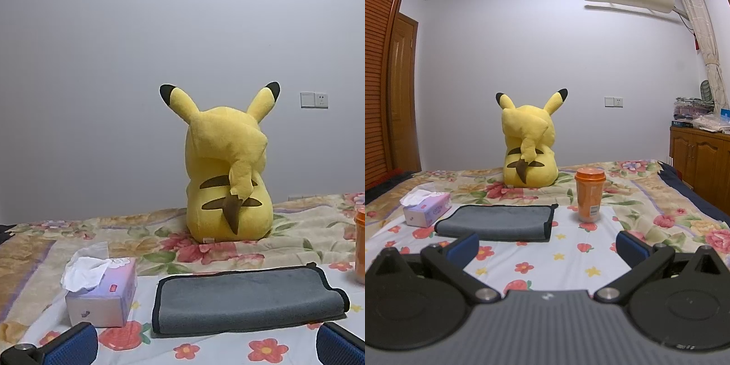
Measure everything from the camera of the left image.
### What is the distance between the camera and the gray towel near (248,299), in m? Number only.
0.521

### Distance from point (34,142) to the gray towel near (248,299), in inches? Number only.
66.7

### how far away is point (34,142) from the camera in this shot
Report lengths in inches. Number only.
72.6

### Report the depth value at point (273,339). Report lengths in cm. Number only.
41.7

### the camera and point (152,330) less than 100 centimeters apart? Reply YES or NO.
YES

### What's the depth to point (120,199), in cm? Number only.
190.7

